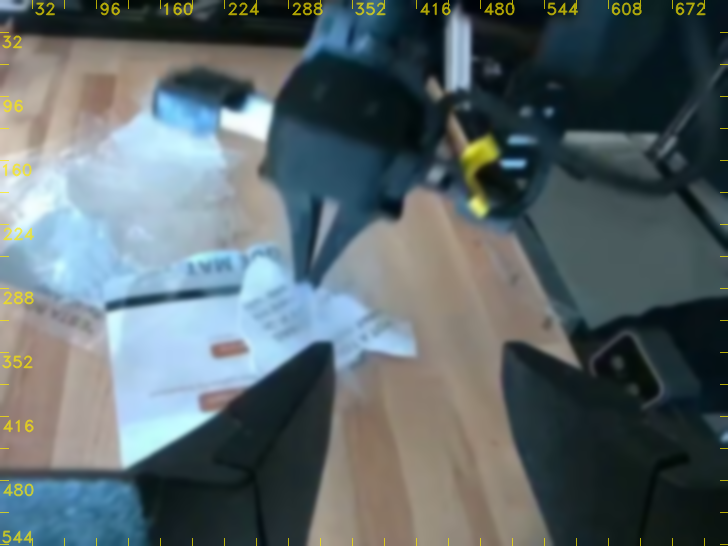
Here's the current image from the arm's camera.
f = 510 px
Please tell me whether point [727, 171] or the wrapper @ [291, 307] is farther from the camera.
Point [727, 171].
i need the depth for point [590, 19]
Approximately 0.171 m.
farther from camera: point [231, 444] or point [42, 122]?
Point [42, 122].
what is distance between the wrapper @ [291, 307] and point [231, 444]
Approximately 0.267 m.
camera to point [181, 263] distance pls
Approximately 0.336 m.
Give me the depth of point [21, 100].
Approximately 0.415 m.
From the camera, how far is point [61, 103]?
Approximately 0.421 m.
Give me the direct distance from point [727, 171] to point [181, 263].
Approximately 2.080 m.
